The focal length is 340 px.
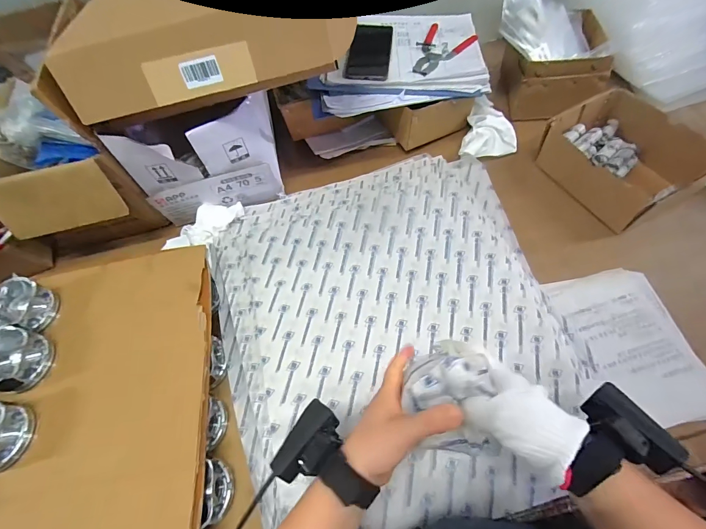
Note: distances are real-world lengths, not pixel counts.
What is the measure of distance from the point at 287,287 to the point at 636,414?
446 millimetres

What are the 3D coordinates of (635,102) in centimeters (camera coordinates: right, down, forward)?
(48.3, -27.7, 58.7)

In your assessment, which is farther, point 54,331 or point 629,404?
point 54,331

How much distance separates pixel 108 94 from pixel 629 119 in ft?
2.742

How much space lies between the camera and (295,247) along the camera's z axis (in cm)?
59.6

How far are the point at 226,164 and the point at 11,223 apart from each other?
348 mm

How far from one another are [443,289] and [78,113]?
57.0 centimetres

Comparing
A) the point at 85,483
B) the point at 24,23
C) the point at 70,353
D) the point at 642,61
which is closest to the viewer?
the point at 85,483

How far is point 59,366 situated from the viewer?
19.17 inches

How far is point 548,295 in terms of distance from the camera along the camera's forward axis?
0.520 m

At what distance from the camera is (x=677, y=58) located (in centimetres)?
66.8

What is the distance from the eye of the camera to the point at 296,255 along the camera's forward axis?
0.587 m

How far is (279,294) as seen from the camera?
0.552m

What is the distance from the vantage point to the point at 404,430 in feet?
0.914

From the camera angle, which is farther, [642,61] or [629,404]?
[642,61]

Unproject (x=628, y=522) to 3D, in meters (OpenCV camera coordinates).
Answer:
(0.206, 0.193, 0.256)

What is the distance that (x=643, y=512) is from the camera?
25.3 centimetres

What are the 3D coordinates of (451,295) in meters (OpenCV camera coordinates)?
(0.148, 0.046, 0.516)

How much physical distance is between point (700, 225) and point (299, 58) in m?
0.649

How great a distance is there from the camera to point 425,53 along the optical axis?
0.661 meters

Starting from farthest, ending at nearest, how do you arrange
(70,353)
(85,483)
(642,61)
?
(642,61)
(70,353)
(85,483)

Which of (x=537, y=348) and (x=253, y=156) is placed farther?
(x=253, y=156)

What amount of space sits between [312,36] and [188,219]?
0.407m
